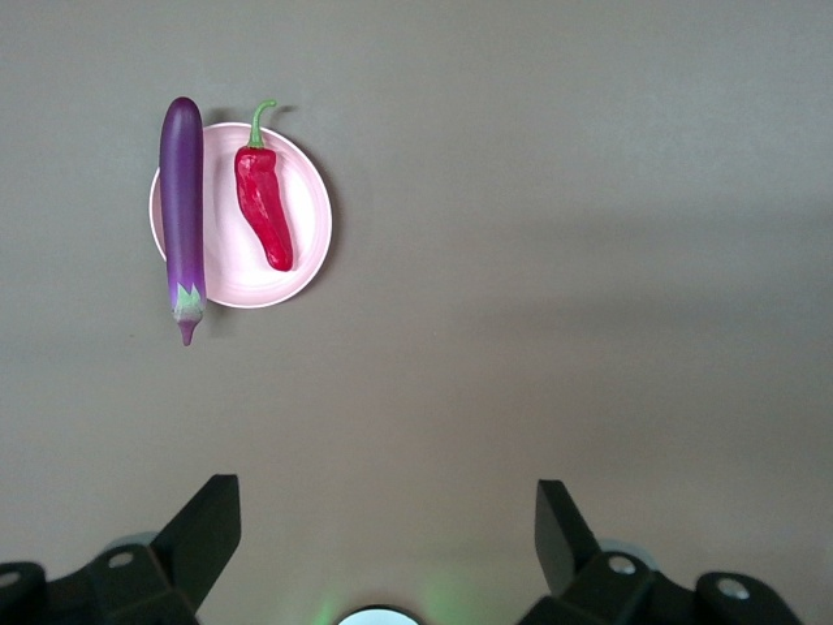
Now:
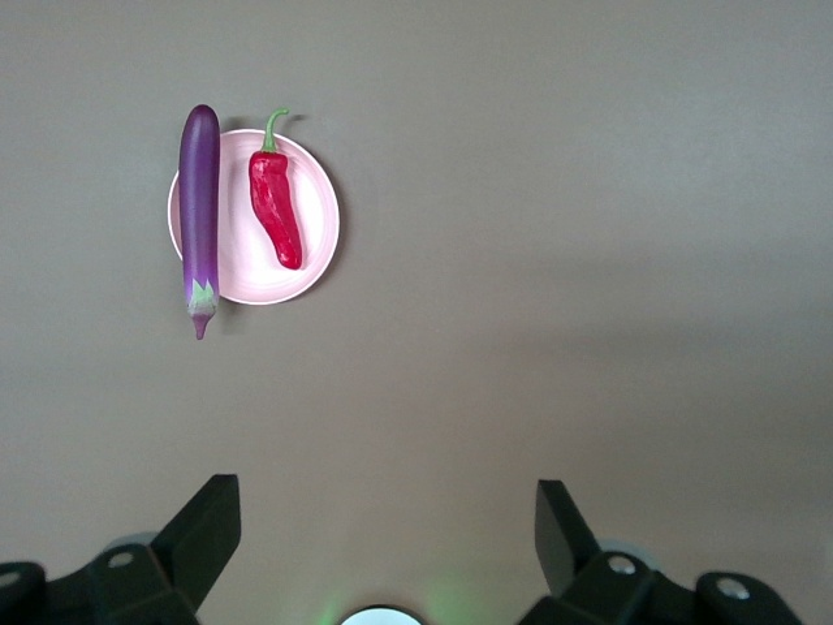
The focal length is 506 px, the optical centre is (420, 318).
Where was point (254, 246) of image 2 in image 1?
[242, 246]
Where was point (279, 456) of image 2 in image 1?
[273, 459]
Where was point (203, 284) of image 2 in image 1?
[189, 289]
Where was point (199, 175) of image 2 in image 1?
[181, 173]
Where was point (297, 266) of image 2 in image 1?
[288, 267]
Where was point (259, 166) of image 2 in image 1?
[245, 162]
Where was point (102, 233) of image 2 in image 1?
[81, 233]
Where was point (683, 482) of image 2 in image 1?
[686, 483]
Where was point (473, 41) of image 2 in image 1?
[472, 25]
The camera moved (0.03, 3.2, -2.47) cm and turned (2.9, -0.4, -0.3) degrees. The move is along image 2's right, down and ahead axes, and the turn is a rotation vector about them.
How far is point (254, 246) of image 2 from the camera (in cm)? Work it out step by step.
In image 1: (242, 246)
Lens distortion: small
Without the rotation = (242, 246) rotated by (-2.9, 0.4, 0.3) degrees = (247, 271)
Disparity in y = 271 - 246 = 25 px
Pixels from centre = 271 - 318 = -47 px
Depth = (focal length * move down - pixels from centre * move ahead) / disparity = (506 * 3.2 - (-47) * (-2.47)) / 25 = (1619.2 - 116.09) / 25 = 1503.11 / 25 = 60.1 cm
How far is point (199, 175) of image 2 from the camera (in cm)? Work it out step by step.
In image 1: (181, 173)
Lens distortion: small
Without the rotation = (181, 173) rotated by (-2.9, 0.4, 0.3) degrees = (189, 200)
Disparity in y = 200 - 175 = 25 px
Pixels from centre = 200 - 318 = -118 px
Depth = (focal length * move down - pixels from centre * move ahead) / disparity = (506 * 3.2 - (-118) * (-2.47)) / 25 = (1619.2 - 291.46) / 25 = 1327.74 / 25 = 53.1 cm
